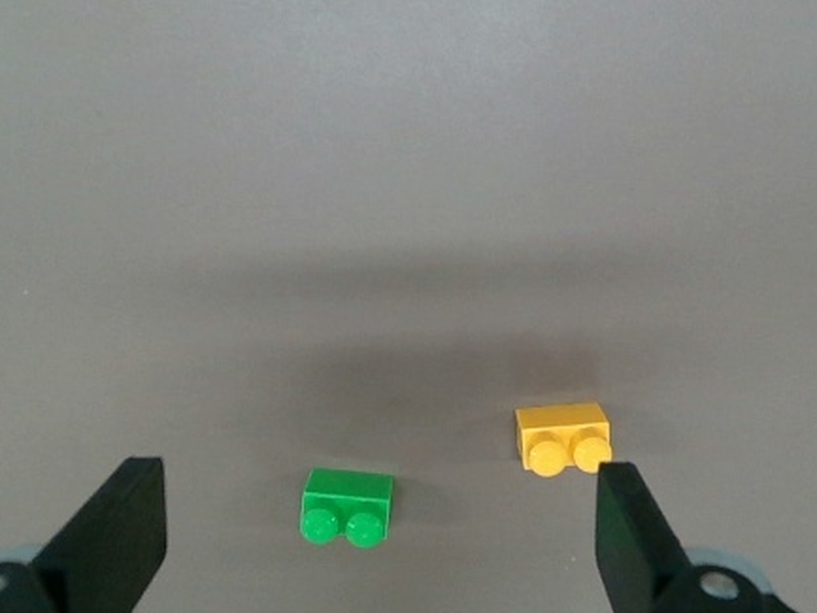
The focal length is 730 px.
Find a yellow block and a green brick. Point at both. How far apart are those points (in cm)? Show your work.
Yellow block: pixel (563, 438), depth ~ 50.9 cm
Green brick: pixel (348, 506), depth ~ 51.7 cm
Difference in the image plane ~ 15.9 cm
Depth difference = 51.7 - 50.9 = 0.8 cm
Total distance = sqrt(difference in the image plane**2 + depth difference**2) = sqrt(15.9**2 + 0.8**2) = 15.9 cm
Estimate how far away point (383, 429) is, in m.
0.552
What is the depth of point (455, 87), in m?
0.520
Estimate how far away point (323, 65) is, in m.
0.518
